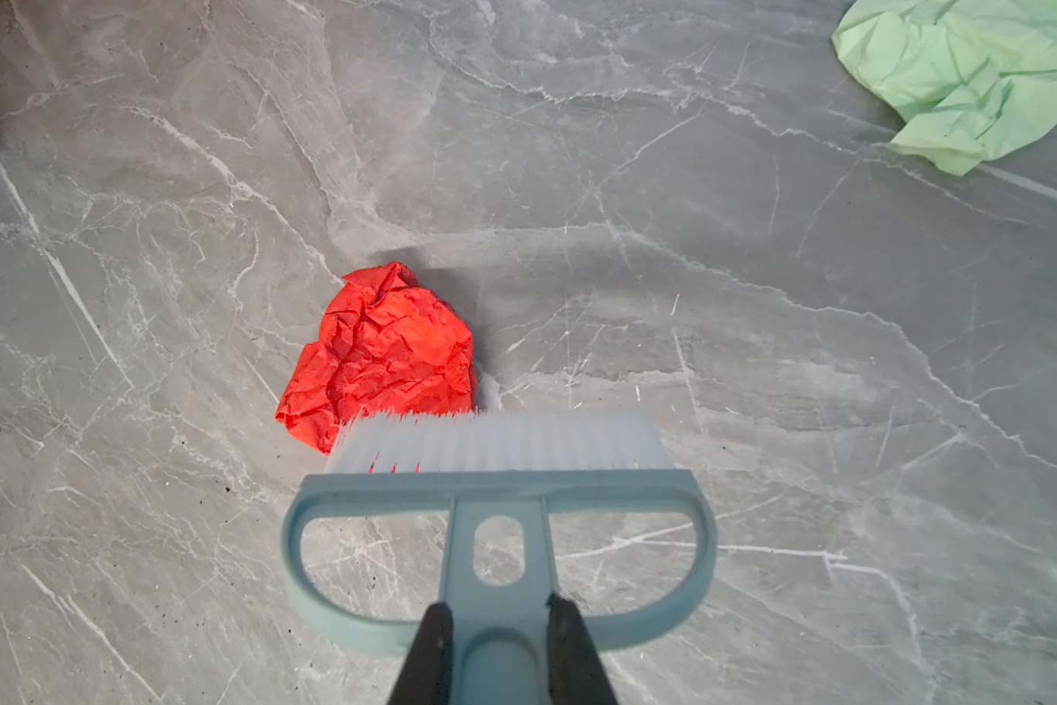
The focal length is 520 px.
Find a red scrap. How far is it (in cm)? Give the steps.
Pixel: (389, 349)
Opposite edges: (292, 376), (468, 325)
Apparent span = √((468 − 292)² + (376 − 325)²) = 183 px
Real span ≈ 9.4 cm
Depth = focal length × real span ÷ apparent span = 520 × 9.4 ÷ 183 = 26.7 cm
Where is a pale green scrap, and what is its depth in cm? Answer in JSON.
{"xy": [992, 38], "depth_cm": 24.9}
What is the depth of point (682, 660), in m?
0.229
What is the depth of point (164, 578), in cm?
29.0
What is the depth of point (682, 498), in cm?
11.4
